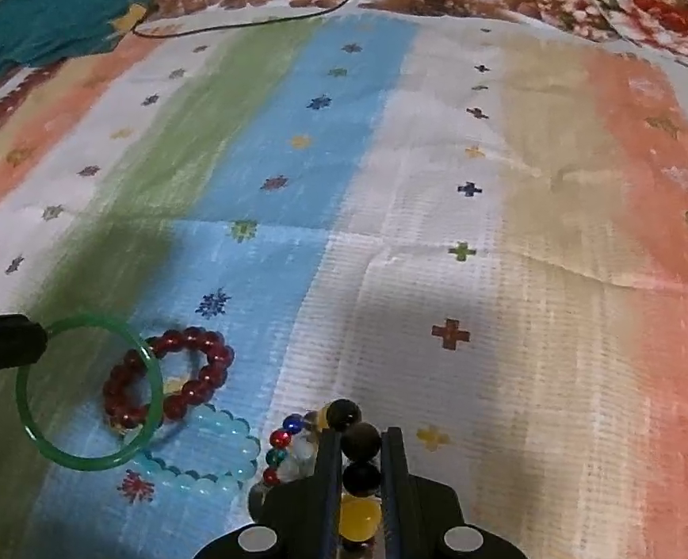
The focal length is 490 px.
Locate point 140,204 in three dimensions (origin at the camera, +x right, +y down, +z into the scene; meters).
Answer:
(-0.160, -0.061, 0.358)

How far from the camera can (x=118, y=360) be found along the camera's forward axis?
26.8 cm

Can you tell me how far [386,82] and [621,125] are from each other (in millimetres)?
226

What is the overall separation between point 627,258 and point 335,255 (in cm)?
19.0

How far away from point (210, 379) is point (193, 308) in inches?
2.10

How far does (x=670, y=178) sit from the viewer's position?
335mm

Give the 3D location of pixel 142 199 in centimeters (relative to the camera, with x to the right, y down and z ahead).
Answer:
(-16.0, -6.6, 36.3)

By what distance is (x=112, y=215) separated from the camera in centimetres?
35.4

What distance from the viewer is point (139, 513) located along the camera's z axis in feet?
0.685

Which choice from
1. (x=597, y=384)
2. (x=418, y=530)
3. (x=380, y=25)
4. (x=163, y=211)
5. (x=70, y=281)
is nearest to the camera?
(x=418, y=530)

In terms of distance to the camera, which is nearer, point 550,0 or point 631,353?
point 631,353

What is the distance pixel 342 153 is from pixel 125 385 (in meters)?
0.231

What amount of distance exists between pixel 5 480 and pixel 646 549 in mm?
346

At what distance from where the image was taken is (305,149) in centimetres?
38.1

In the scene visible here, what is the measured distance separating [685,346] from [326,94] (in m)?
0.364

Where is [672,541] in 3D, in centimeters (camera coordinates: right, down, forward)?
(16.0, 12.4, 17.1)

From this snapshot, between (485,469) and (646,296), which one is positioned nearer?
(485,469)

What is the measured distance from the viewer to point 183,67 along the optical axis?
0.514m

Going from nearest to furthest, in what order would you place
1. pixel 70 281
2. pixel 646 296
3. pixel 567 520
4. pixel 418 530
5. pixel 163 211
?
pixel 418 530, pixel 567 520, pixel 646 296, pixel 70 281, pixel 163 211

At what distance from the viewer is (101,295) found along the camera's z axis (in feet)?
0.991

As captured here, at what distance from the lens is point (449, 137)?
1.228 feet

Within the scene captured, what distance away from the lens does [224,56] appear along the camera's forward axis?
518 millimetres

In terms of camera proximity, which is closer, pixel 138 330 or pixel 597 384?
pixel 597 384
